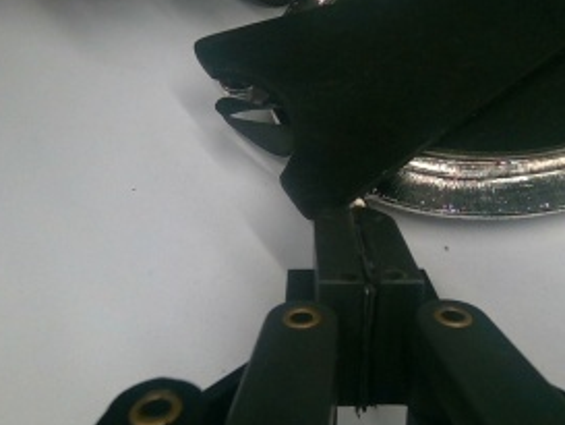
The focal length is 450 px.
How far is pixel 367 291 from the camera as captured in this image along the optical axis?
70 millimetres

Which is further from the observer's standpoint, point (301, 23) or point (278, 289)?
point (301, 23)

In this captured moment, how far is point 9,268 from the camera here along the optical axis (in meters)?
0.116

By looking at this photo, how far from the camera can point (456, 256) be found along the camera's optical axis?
0.373 ft

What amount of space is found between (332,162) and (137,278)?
5.7cm

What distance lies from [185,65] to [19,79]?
52 mm

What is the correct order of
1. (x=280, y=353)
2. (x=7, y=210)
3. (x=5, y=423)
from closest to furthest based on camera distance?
(x=280, y=353), (x=5, y=423), (x=7, y=210)

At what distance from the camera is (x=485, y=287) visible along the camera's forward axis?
0.109m

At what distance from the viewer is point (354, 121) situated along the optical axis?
0.116 m

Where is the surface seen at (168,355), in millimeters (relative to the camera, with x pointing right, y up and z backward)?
(-26, -33, -105)

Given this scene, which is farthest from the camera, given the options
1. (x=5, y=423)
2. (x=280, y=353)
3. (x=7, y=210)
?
(x=7, y=210)

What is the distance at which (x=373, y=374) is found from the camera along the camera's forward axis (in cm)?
7.2

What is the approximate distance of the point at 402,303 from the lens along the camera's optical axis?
0.070 meters

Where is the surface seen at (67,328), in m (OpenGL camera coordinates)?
(-0.050, -0.027, -0.108)

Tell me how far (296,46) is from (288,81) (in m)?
0.014

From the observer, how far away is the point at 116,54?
0.502 ft

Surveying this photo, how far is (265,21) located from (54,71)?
0.233 ft

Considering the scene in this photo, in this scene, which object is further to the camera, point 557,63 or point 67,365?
point 557,63

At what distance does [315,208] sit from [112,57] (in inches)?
3.91

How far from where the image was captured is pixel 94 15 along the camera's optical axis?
16.3cm

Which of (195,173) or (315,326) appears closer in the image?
(315,326)

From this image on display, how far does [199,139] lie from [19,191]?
5.1 centimetres

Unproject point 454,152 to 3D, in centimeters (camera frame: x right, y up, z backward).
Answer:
(4.5, 1.6, -11.4)
